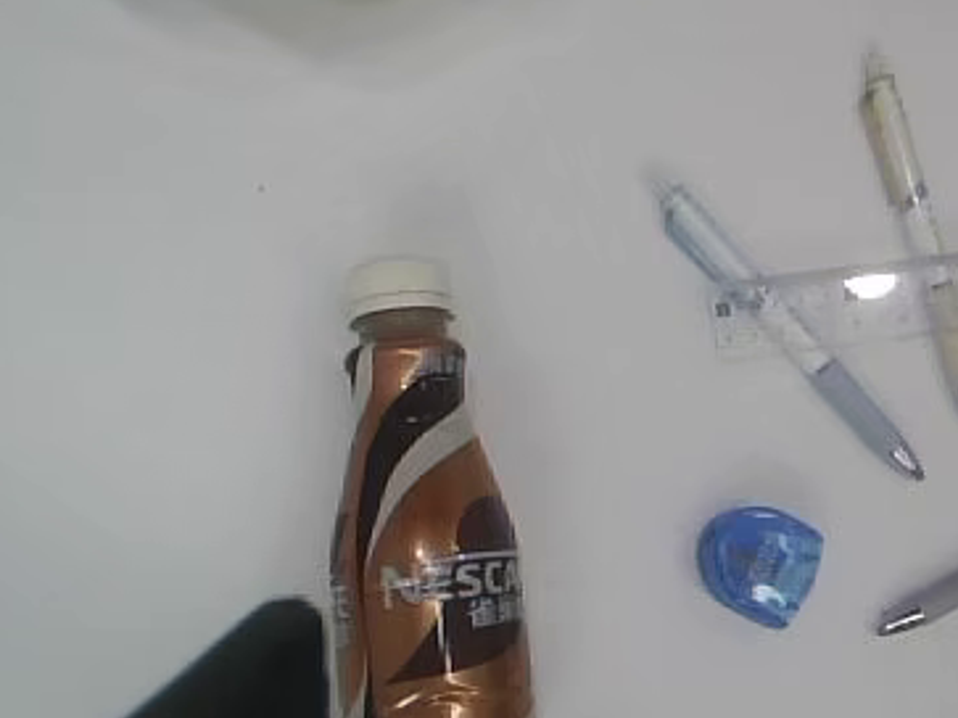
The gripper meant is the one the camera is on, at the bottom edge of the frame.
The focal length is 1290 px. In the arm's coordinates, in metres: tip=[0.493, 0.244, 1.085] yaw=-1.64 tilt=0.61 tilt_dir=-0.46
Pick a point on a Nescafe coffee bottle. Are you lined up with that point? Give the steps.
Nescafe coffee bottle: pixel (428, 600)
Where the gripper would land if it went straight down: (405, 620)
Offset right in the picture ~ 0.007 m
Offset up in the picture ~ 0.005 m
Picture right, in the arm's axes = (cos(yaw), sin(yaw)) = (cos(-1.64), sin(-1.64)) = (-0.069, -0.998)
Picture up, in the arm's axes = (-sin(yaw), cos(yaw)) = (0.998, -0.069)
Move = offset right * picture right + offset up * picture up = 0.007 * (-0.069, -0.998) + 0.005 * (0.998, -0.069) = (0.005, -0.007) m
Target = tip + move = (0.493, 0.244) + (0.005, -0.007) = (0.498, 0.237) m
Distance to move = sqrt(0.005**2 + (-0.007)**2) = 0.009 m
Lined up (within 0.02 m)? 0.009 < 0.02, so yes
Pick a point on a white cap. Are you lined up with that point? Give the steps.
White cap: pixel (386, 283)
Where the gripper would land if it went straight down: (405, 620)
Offset right in the picture ~ -0.009 m
Offset up in the picture ~ 0.102 m
Picture right, in the arm's axes = (cos(yaw), sin(yaw)) = (cos(-1.64), sin(-1.64)) = (-0.069, -0.998)
Picture up, in the arm's axes = (-sin(yaw), cos(yaw)) = (0.998, -0.069)
Move = offset right * picture right + offset up * picture up = -0.009 * (-0.069, -0.998) + 0.102 * (0.998, -0.069) = (0.102, 0.002) m
Target = tip + move = (0.493, 0.244) + (0.102, 0.002) = (0.595, 0.246) m
Distance to move = sqrt(0.102**2 + 0.002**2) = 0.102 m
Lined up (within 0.02 m)? 0.102 >= 0.02, so no
